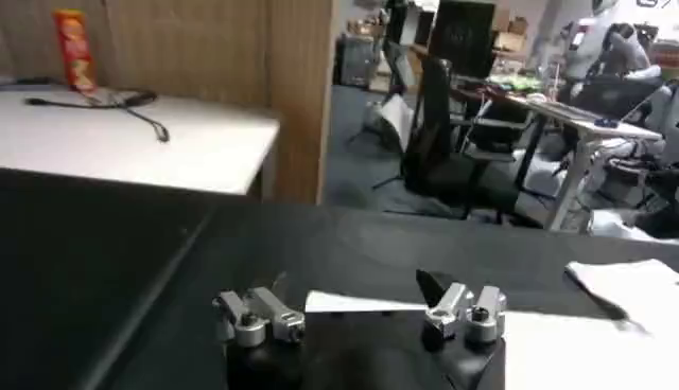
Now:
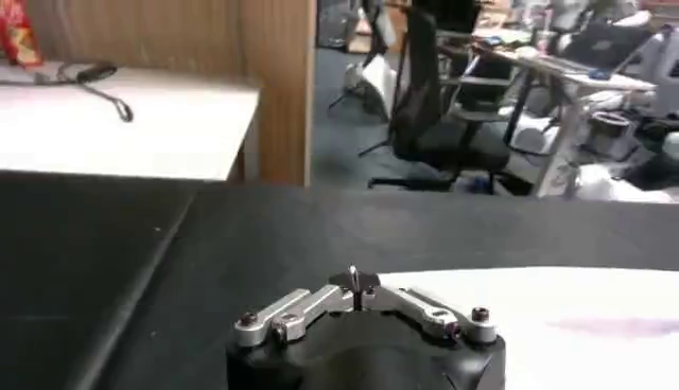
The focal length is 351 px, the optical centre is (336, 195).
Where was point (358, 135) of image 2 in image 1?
[372, 168]
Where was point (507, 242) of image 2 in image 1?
[487, 263]
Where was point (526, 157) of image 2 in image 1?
[539, 199]
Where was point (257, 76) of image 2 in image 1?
[277, 109]
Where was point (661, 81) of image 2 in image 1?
[671, 131]
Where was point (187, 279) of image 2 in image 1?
[205, 271]
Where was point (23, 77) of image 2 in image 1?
[79, 101]
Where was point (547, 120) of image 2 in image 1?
[558, 163]
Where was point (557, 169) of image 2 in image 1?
[568, 211]
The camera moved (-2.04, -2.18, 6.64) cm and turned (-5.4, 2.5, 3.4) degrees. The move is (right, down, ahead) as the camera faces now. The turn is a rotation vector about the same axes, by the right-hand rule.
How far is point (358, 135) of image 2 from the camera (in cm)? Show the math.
In image 1: (372, 168)
Lens distortion: small
Corrected for the turn = (372, 168) rotated by (5.4, -2.5, -3.4) degrees = (354, 133)
Shift in x = 354 - 358 = -4 px, too small to triangulate
Depth ~ 287.8 cm
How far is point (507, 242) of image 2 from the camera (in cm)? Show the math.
In image 1: (487, 263)
Lens distortion: small
Corrected for the turn = (487, 263) rotated by (5.4, -2.5, -3.4) degrees = (470, 220)
Shift in x = 470 - 507 = -37 px
Pixels from centre = 470 - 336 = 134 px
Depth = (focal length * move right - pixels from centre * move ahead) / shift = (351 * (-2.04) - 134 * 6.64) / (-37) = (-716.04 - 889.76) / (-37) = -1605.8 / (-37) = 43.4 cm
